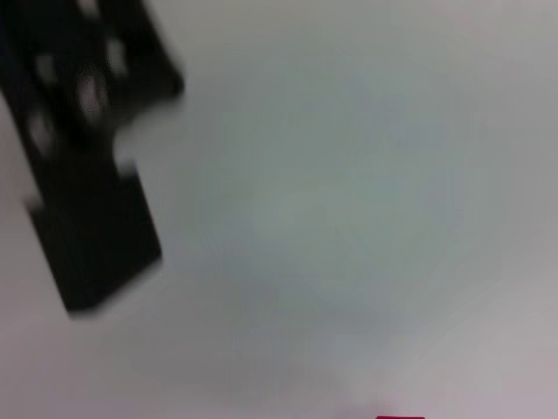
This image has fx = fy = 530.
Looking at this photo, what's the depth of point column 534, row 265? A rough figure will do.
The camera is 203 millimeters from point column 534, row 265.
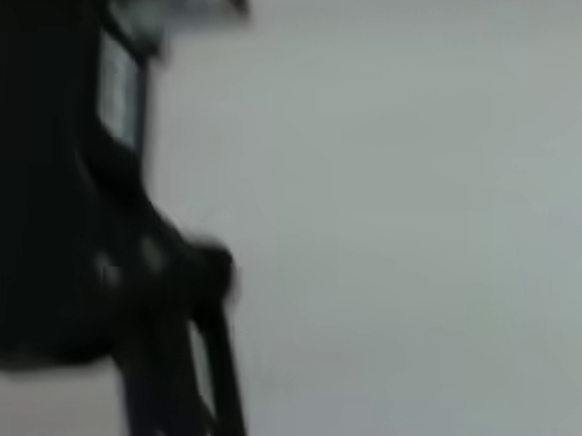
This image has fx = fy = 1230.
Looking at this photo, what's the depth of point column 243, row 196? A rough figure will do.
The camera is 470 millimeters from point column 243, row 196.
